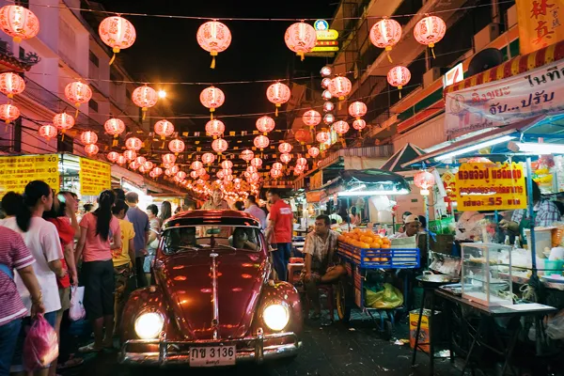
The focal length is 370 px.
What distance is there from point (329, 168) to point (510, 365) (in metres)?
19.8

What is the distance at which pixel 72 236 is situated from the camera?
4.84 metres

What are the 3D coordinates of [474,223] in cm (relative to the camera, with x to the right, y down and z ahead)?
(495, 91, 950)

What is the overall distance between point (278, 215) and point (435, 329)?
4.80m

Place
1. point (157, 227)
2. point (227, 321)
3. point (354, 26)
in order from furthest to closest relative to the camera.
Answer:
point (354, 26) > point (157, 227) > point (227, 321)

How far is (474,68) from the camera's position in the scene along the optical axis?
8.27 metres

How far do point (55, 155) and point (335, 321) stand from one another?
7.39m

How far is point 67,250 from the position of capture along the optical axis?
15.6 ft

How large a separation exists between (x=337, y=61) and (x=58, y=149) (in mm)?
21579

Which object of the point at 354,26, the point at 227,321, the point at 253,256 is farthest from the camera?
the point at 354,26

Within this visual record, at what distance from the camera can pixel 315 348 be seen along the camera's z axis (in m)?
5.79

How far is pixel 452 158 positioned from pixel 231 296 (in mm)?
4554

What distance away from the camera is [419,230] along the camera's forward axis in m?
8.88

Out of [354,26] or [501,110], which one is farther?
[354,26]

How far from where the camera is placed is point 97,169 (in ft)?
33.3

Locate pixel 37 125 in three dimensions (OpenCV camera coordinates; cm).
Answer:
(-1265, -323, 1905)

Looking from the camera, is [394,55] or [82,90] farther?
[394,55]

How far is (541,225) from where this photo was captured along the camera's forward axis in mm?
6926

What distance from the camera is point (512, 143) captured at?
440 cm

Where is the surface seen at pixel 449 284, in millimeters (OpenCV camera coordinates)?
(2235, 1284, 4910)

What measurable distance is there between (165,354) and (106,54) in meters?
33.4

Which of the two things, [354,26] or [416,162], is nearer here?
[416,162]

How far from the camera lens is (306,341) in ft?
20.0
